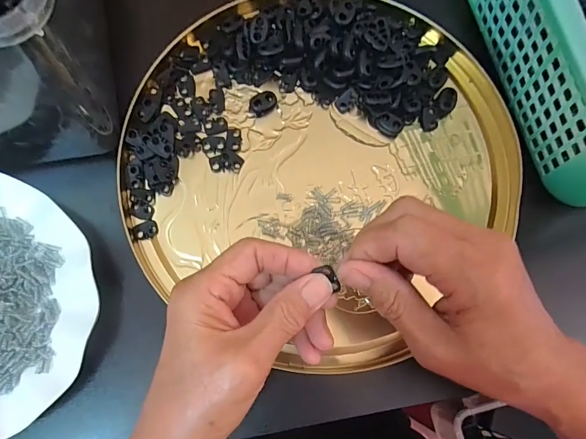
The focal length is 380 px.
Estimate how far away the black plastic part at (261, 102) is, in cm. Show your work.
Edges: (248, 104), (277, 104)
True size ≈ 2.2 cm
Size in the image = 277 - 248 = 29 px
Depth = focal length * true size / size in the image = 380 * 2.2 / 29 = 28.8 cm
